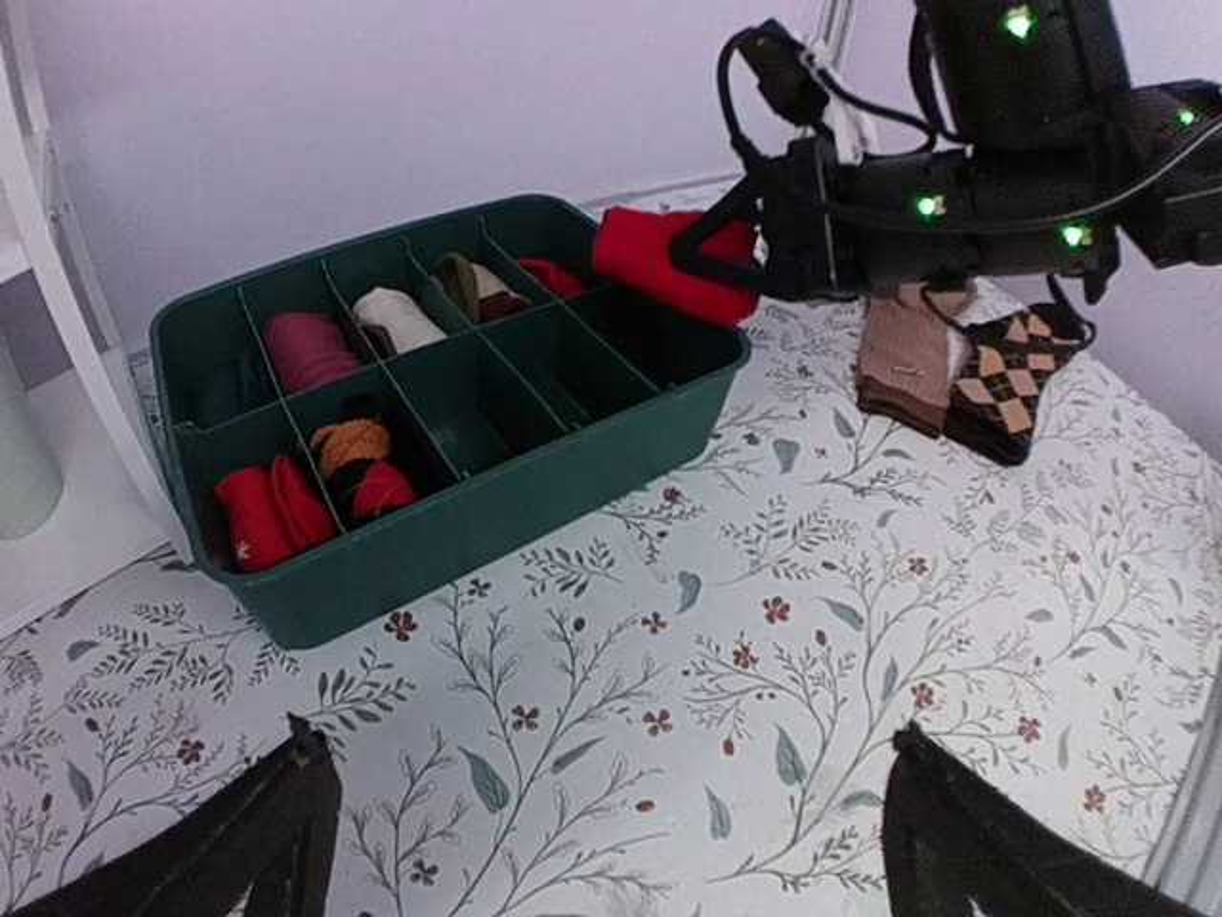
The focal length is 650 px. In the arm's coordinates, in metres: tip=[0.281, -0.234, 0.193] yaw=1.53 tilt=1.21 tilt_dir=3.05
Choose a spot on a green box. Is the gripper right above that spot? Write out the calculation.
Green box: at (545, 411)
Where the gripper would land: (554, 886)
Offset right in the image: about -0.017 m
Offset up in the image: about 0.220 m
Image right, in the arm's axes = (cos(yaw), sin(yaw)) = (cos(1.53), sin(1.53)) = (0.041, 0.999)
Image up, in the arm's axes = (-sin(yaw), cos(yaw)) = (-0.999, 0.041)
Move = offset right * image right + offset up * image up = -0.017 * (0.041, 0.999) + 0.220 * (-0.999, 0.041) = (-0.220, -0.008) m
Goal = tip + move = (0.281, -0.234) + (-0.220, -0.008) = (0.061, -0.242) m
Length of the move = sqrt((-0.220)^2 + (-0.008)^2) = 0.220 m
Lined up (within 0.02 m)? 0.220 >= 0.02, so no
